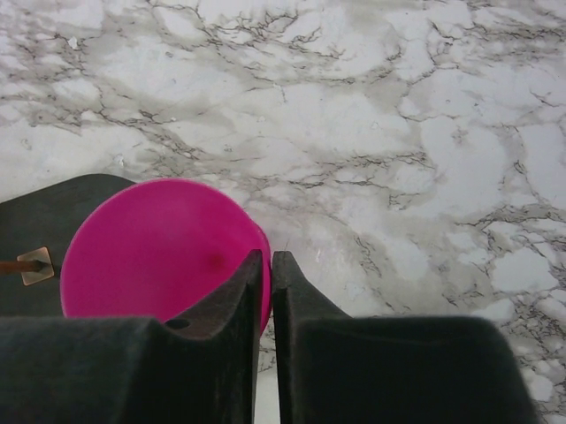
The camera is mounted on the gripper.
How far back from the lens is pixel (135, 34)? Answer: 323 millimeters.
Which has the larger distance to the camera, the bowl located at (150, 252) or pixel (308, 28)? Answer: Pixel (308, 28).
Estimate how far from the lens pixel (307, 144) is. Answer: 313 millimeters.
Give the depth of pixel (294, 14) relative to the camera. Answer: 328 millimeters.
